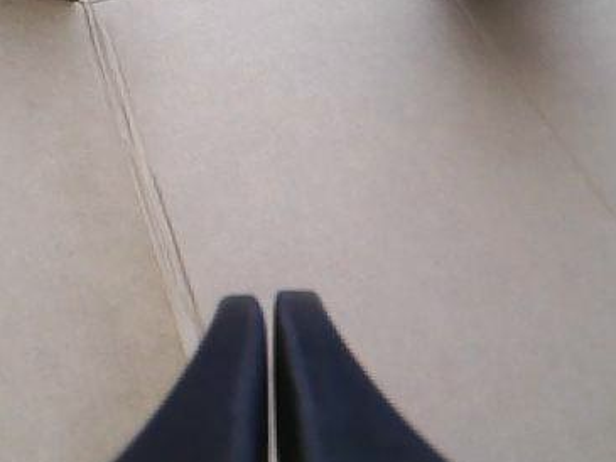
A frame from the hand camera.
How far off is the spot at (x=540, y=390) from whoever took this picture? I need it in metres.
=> Roughly 0.293m from the viewpoint.
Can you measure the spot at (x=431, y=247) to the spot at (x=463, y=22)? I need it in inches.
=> roughly 5.1in
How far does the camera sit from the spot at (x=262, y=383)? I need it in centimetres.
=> Roughly 9.7cm from the viewpoint.
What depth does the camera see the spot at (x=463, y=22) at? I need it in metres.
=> Roughly 0.391m.
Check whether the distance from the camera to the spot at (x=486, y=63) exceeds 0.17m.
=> yes
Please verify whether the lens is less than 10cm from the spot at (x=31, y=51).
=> no
